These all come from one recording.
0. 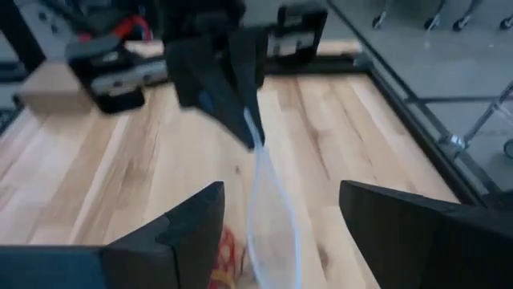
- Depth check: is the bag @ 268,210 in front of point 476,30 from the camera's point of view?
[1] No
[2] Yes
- 2
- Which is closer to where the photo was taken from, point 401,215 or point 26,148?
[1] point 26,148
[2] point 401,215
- 2
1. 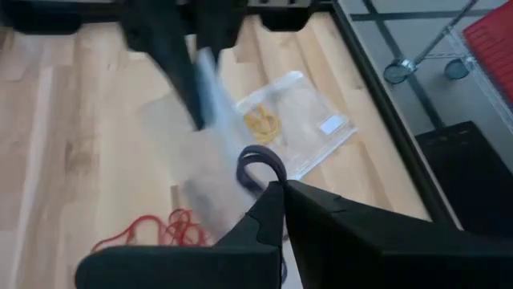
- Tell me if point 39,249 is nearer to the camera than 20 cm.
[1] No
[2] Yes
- 1
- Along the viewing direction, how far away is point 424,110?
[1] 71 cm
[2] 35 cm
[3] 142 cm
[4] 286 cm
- 3
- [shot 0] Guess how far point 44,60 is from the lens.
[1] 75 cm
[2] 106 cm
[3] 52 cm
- 3
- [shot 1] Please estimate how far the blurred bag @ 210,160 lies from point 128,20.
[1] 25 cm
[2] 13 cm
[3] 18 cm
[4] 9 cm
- 1
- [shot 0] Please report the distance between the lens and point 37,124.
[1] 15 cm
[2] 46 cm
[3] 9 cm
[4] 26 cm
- 2
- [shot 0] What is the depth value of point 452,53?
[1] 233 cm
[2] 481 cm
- 1
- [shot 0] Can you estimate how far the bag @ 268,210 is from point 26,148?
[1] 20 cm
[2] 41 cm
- 2
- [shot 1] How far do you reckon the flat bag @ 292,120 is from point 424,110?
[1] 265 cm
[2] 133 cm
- 2
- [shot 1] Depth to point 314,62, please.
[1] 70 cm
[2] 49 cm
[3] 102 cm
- 2
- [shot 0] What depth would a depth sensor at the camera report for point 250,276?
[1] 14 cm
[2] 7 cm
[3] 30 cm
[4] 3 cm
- 3
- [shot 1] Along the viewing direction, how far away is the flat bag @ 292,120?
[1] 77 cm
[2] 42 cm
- 2
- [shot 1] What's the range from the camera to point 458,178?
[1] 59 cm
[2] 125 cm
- 1
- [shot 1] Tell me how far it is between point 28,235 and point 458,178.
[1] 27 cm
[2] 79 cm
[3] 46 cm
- 2
